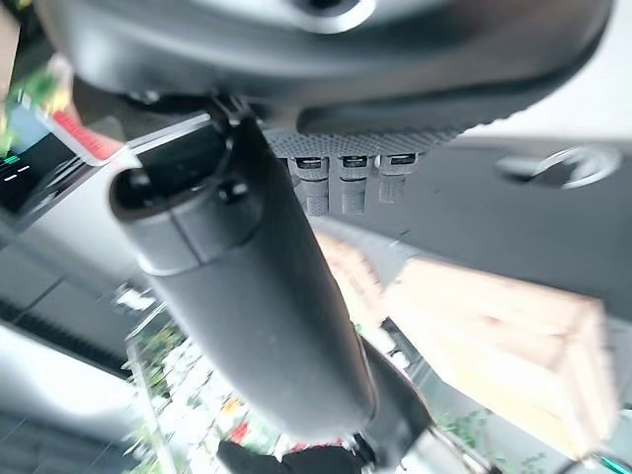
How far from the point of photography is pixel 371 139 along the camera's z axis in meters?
0.08

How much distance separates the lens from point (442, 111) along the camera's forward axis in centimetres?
5.8

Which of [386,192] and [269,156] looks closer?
[269,156]

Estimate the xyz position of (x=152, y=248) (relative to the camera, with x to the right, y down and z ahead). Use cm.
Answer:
(-3.4, 0.0, 6.2)

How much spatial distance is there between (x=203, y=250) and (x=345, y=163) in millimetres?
88

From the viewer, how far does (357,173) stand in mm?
141

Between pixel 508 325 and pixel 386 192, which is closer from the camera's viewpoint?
pixel 386 192

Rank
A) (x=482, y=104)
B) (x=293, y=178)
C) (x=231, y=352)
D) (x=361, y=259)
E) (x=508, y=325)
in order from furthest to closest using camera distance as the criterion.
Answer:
(x=361, y=259)
(x=508, y=325)
(x=293, y=178)
(x=231, y=352)
(x=482, y=104)

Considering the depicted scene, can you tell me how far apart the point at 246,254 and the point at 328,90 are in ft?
0.12

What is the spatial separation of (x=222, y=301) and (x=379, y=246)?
0.75 meters

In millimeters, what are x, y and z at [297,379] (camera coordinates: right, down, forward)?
(-4, 37, 82)

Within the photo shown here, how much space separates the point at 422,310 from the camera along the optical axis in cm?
62.6

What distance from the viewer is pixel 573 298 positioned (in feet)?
1.56

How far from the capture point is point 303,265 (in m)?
0.08

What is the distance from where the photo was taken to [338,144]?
79 mm

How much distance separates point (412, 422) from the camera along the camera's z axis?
25.2 cm

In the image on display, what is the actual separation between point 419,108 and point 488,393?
3.122 ft

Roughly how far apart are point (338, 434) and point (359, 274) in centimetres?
93.8

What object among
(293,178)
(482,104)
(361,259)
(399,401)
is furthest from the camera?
(361,259)

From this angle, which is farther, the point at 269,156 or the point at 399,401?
the point at 399,401

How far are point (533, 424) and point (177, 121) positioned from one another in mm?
949

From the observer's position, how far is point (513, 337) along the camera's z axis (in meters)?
0.48

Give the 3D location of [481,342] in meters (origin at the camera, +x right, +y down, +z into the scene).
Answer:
(0.288, 0.165, 0.509)
